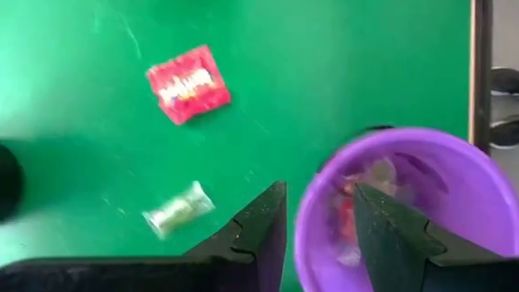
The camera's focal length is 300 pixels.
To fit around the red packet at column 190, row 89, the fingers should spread 8 cm.
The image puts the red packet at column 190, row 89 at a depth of 34 cm.
